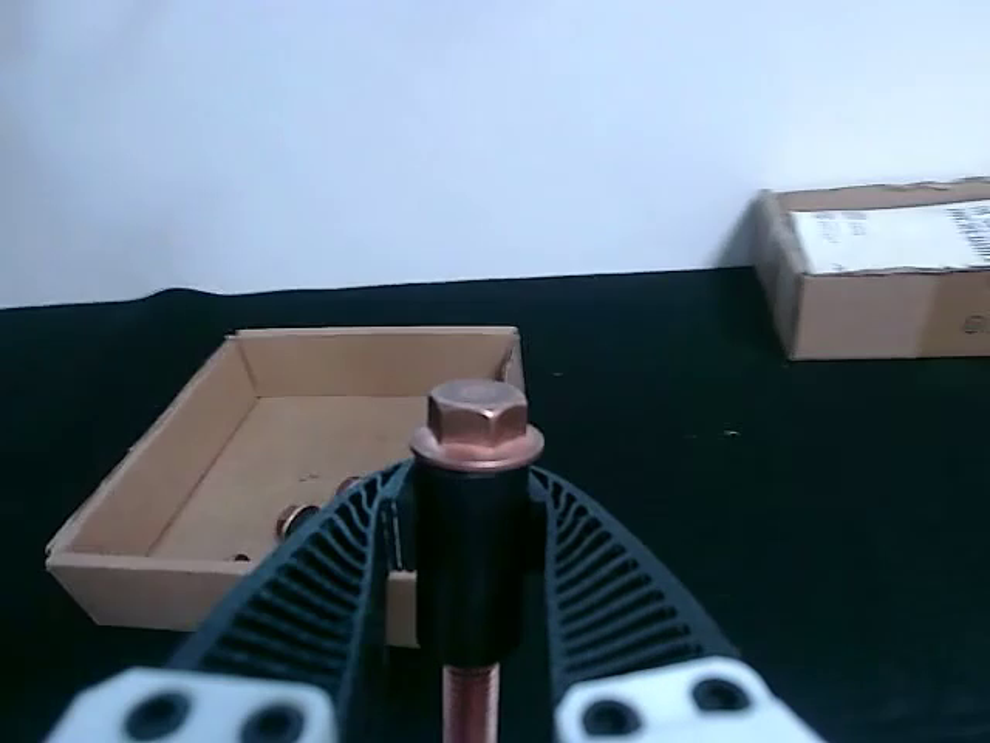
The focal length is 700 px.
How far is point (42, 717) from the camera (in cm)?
25.5
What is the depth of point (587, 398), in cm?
37.9
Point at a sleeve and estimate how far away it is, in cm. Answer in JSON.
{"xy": [464, 558], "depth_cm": 11.7}
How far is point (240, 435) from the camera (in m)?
0.381
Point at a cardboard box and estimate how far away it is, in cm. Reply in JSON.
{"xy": [153, 595], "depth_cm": 27.6}
